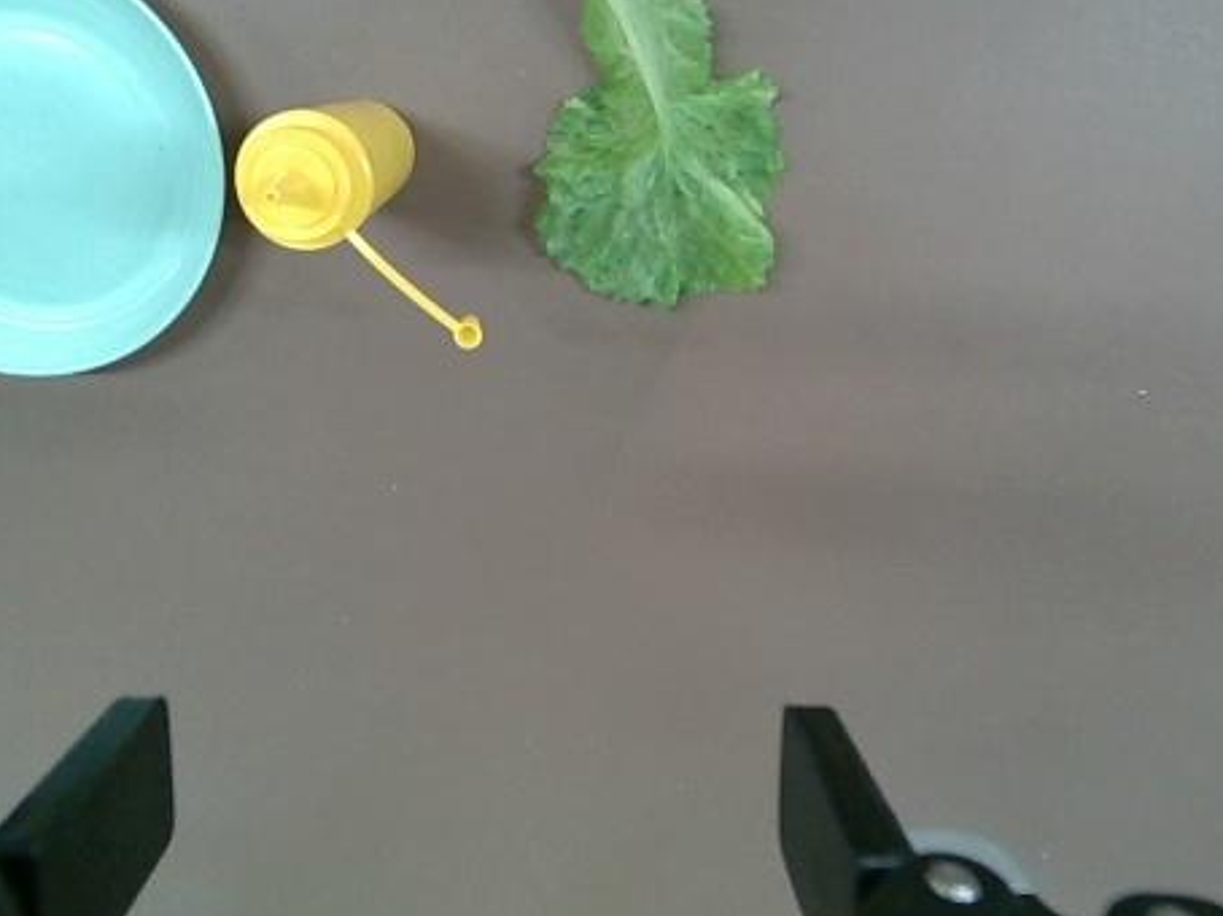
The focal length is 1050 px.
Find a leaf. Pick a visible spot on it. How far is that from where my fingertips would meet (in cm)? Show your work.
Where the fingertips would meet: at (484, 729), depth ≈ 16.4 cm
Leaf: at (664, 162), depth ≈ 47.2 cm
Forward = object depth - fingertip depth = 47.2 - 16.4 = 30.8 cm
Right of the fingertips ≈ 6.1 cm
Down from the fingertips ≈ -14.4 cm
Straight-line distance = sqrt(forward^2 + right^2 + down^2) = sqrt(30.8^2 + 6.1^2 + (-14.4)^2) = 34.5 cm
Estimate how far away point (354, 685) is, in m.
0.573
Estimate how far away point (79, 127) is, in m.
0.483
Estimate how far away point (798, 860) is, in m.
0.137
